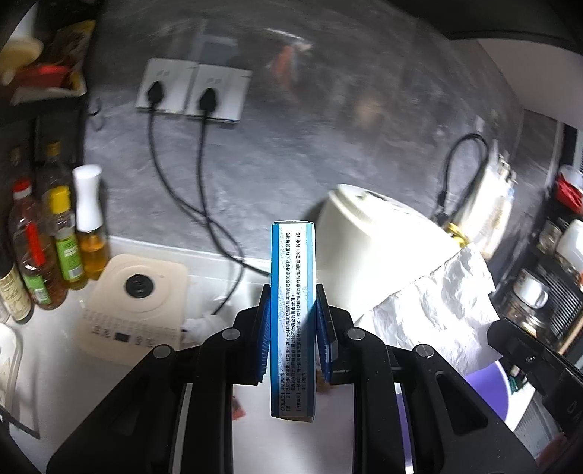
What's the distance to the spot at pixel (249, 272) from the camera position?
0.461m
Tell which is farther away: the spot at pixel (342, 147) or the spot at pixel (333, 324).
The spot at pixel (342, 147)
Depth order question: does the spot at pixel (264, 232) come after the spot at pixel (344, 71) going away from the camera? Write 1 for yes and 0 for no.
1
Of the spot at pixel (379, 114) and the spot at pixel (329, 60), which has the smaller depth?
The spot at pixel (329, 60)
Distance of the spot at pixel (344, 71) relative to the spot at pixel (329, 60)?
0.032m
